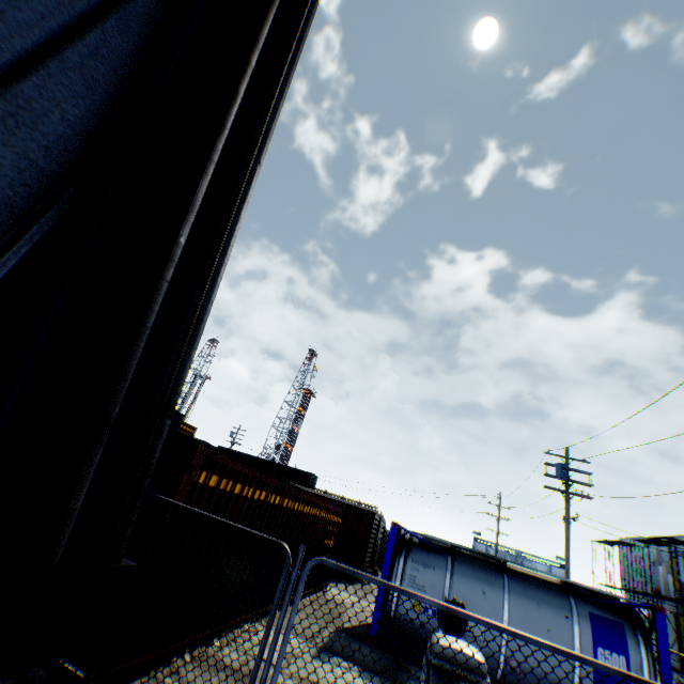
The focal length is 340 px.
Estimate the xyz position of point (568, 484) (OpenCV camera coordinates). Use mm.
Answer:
(12578, 7940, 19031)

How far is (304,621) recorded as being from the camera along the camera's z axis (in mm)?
9109

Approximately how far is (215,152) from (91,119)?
0.80 metres

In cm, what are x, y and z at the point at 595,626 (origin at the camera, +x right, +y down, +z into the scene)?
(642, 720, 865)

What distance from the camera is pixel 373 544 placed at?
2148 centimetres

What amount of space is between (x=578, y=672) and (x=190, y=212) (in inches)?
498

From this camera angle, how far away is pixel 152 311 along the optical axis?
2123 millimetres

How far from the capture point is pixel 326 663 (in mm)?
7023

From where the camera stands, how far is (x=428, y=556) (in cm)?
1016

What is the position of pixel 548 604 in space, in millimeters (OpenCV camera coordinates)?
(5485, 6959, 9070)

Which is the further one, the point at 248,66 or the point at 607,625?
the point at 607,625

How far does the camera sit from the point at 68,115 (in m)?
1.64

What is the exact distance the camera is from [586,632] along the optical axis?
28.2 feet

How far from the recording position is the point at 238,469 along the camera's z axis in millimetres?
6246

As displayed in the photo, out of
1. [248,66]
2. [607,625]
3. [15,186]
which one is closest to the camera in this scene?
[15,186]

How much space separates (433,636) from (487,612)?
14.4 ft

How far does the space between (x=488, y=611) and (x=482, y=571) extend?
925mm

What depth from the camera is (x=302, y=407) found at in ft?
256

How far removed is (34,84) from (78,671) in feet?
19.0

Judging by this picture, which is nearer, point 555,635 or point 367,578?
point 367,578

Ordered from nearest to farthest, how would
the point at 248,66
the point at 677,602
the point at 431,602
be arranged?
1. the point at 248,66
2. the point at 431,602
3. the point at 677,602

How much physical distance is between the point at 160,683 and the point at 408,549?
741 cm
